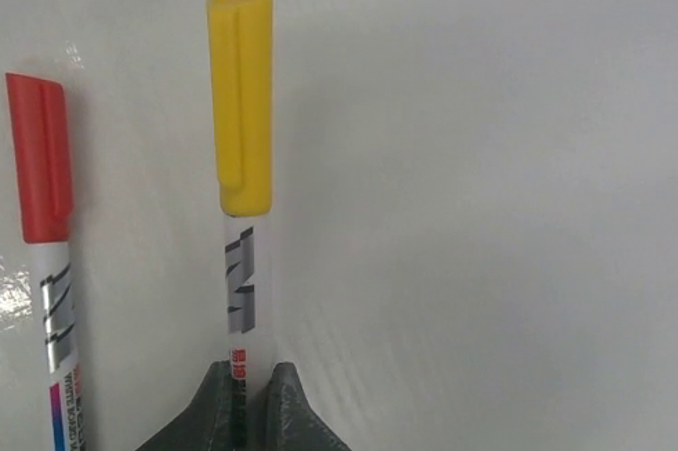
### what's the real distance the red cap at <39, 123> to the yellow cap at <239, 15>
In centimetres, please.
Close to 6.1 cm.

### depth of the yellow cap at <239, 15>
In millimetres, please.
Close to 93 mm.

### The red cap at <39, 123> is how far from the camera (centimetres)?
I'd say 12.7 cm.

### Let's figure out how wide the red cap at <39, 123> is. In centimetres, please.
Around 1.2 cm, I'd say.

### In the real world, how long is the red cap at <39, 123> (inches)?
Probably 1.5 in.

